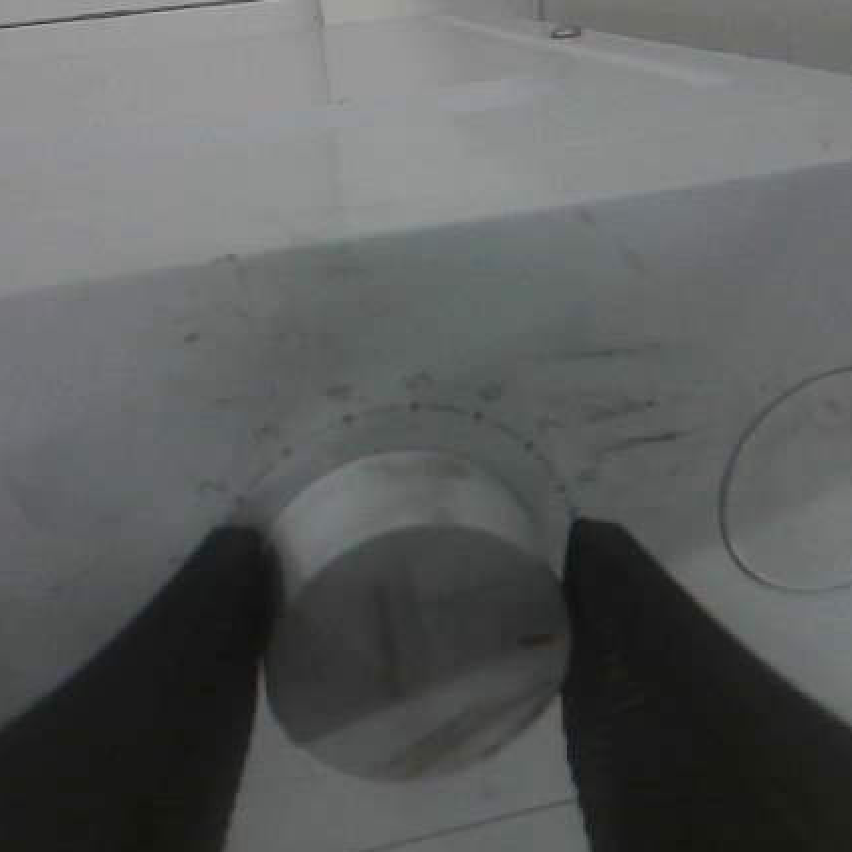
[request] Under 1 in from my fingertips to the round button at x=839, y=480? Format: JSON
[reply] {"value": false}
